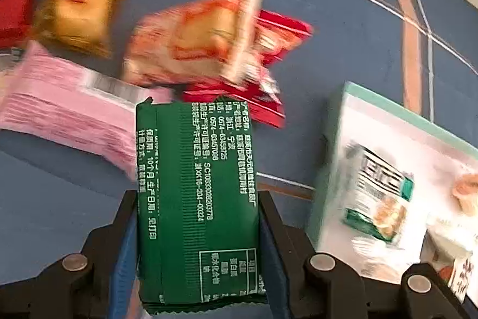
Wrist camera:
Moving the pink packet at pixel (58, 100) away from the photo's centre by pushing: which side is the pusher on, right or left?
Right.
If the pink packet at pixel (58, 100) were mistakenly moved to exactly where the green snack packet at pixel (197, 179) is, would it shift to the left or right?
Right.
